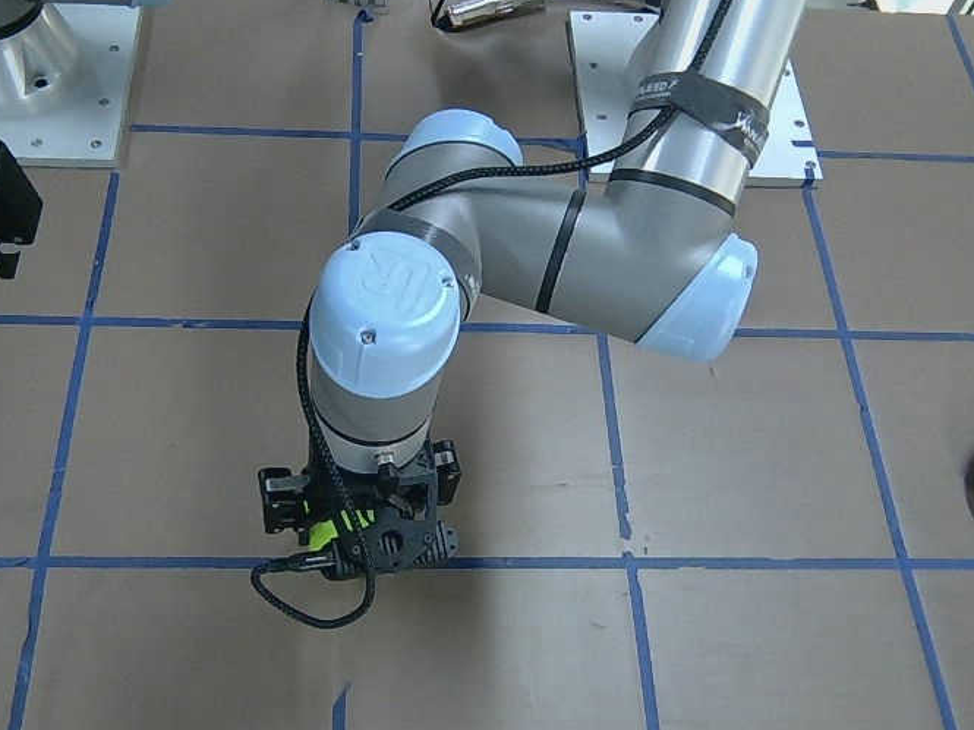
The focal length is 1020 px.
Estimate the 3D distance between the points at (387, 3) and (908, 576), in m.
0.833
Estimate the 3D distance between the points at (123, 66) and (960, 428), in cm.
92.8
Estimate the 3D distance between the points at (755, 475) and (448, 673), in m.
0.330
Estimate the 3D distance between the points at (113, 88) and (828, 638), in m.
0.890
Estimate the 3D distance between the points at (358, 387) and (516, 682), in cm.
37.2
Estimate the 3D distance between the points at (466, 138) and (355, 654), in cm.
42.5
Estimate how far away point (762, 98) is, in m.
0.569
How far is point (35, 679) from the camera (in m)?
0.795
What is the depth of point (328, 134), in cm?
109.0
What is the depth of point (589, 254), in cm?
56.9
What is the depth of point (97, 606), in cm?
82.7
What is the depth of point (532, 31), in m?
1.179
